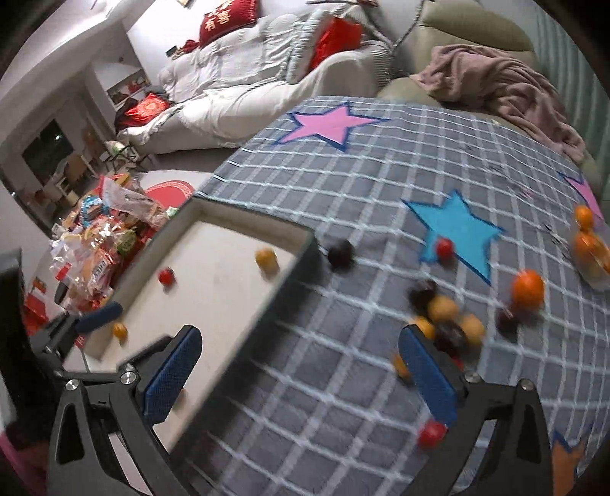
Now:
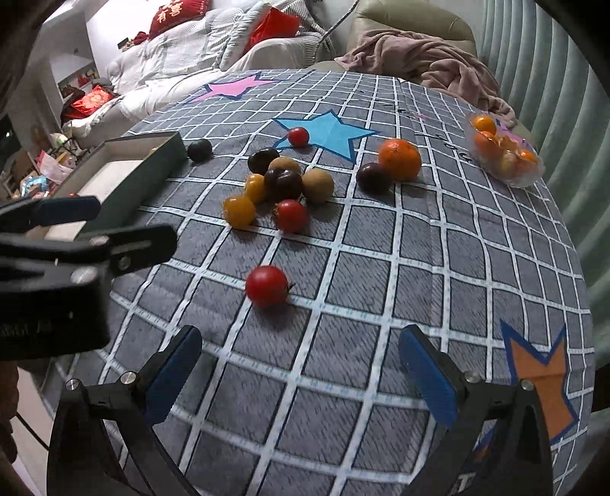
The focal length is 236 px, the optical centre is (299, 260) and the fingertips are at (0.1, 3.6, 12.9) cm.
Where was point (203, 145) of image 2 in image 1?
[344, 250]
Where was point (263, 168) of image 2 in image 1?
[426, 307]
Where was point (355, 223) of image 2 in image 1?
[493, 368]
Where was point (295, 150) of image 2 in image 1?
[441, 266]
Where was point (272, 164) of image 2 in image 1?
[438, 311]
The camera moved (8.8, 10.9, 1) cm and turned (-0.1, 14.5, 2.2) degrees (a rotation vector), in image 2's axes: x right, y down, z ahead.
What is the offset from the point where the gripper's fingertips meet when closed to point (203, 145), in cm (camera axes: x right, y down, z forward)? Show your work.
Match in image 1: (344, 250)
Lens distortion: too large to triangulate
Depth by eye ≈ 20.7 cm
Right of the camera ≈ -9.8 cm
Down from the camera ≈ -11.8 cm
From the fingertips = (right, down, depth) - fingertips = (-9.8, -11.8, 20.7) - (0.1, 3.6, 12.9) = (-9.9, -15.4, 7.8) cm
Between the fingers? no
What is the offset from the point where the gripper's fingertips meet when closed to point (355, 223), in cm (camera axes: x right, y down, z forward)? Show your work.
Match in image 1: (493, 368)
Lens distortion: too large to triangulate
Depth by eye ≈ 16.0 cm
Right of the camera = (x - centre x) × depth / focal length = (355 - 299) × 16.0 / 236 = 3.8 cm
Down from the camera = (y - centre y) × depth / focal length = (223 - 260) × 16.0 / 236 = -2.5 cm
From the fingertips = (right, down, depth) - fingertips = (3.8, -2.5, 16.0) - (0.1, 3.6, 12.9) = (3.7, -6.1, 3.1) cm
Between the fingers? no
